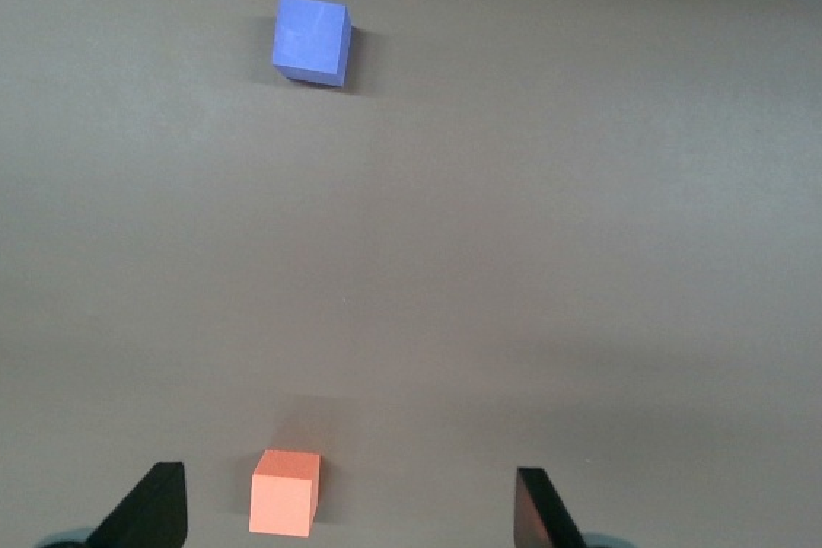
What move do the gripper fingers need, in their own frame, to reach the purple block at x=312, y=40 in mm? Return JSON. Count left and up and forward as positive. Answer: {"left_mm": 58, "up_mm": 227, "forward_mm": 370}
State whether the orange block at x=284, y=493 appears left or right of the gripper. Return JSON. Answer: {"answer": "left"}
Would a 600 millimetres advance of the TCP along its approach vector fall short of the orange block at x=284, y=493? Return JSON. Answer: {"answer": false}
